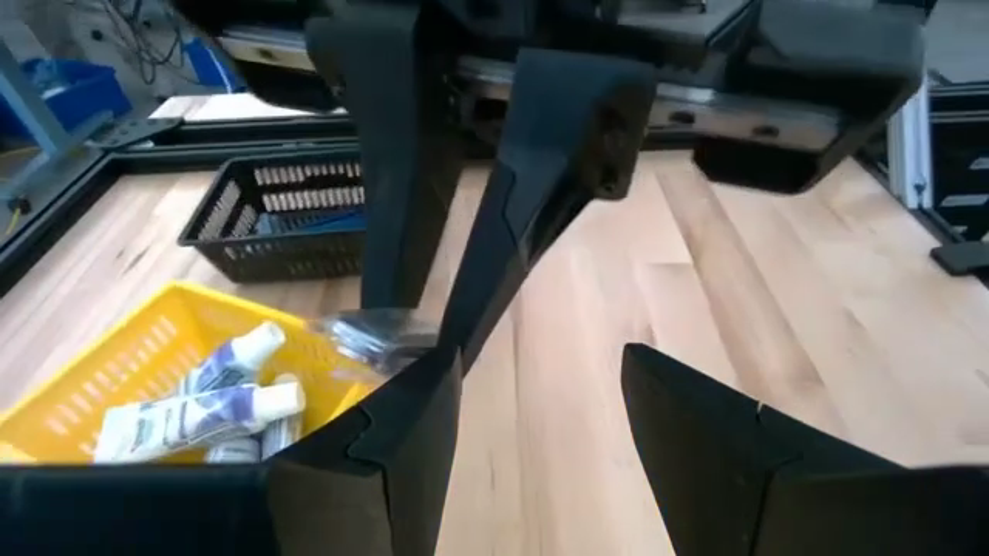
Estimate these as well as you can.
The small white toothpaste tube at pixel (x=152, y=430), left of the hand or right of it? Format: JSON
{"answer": "left"}

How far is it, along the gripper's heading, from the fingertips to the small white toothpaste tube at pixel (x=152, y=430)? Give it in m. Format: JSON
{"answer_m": 0.105}

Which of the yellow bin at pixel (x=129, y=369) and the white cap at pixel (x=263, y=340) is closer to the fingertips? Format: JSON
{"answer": "white cap"}

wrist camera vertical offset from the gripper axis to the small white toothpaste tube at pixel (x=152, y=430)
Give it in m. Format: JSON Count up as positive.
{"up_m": -0.095}

